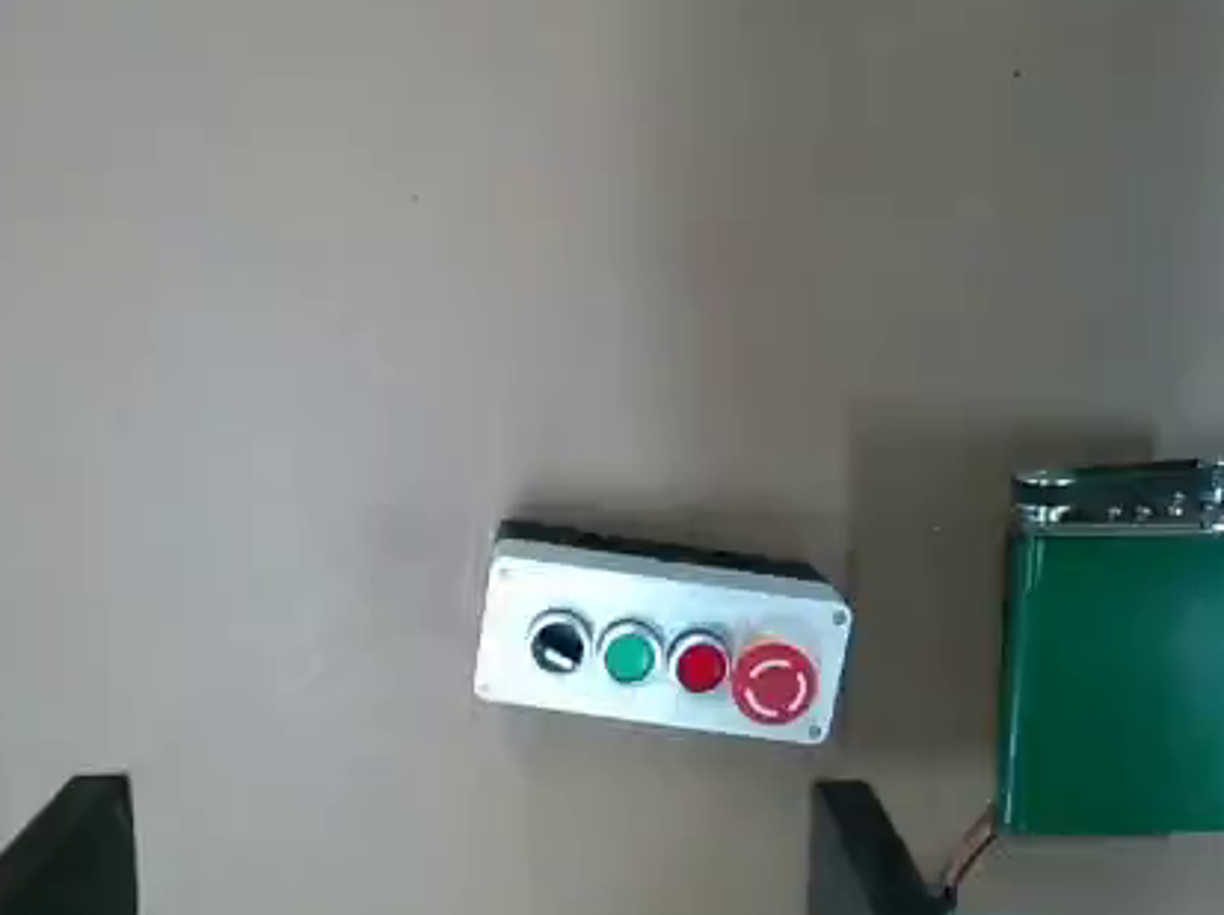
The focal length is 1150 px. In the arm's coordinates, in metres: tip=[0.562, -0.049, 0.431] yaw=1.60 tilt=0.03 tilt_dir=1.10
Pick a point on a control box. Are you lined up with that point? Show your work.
Control box: pixel (718, 644)
Spot straight below the gripper: (515, 404)
Gap right in the image: about 0.093 m
Gap up in the image: about -0.103 m
Image right, in the arm's axes = (cos(yaw), sin(yaw)) = (cos(1.60), sin(1.60)) = (-0.029, 1.000)
Image up, in the arm's axes = (-sin(yaw), cos(yaw)) = (-1.000, -0.029)
Move = gap right * image right + gap up * image up = 0.093 * (-0.029, 1.000) + (-0.103) * (-1.000, -0.029) = (0.100, 0.096) m
Goal = tip + move = (0.562, -0.049) + (0.100, 0.096) = (0.662, 0.047) m
Distance to move = sqrt(0.100^2 + 0.096^2) = 0.139 m
Lined up (within 0.02 m)? 0.139 >= 0.02, so no
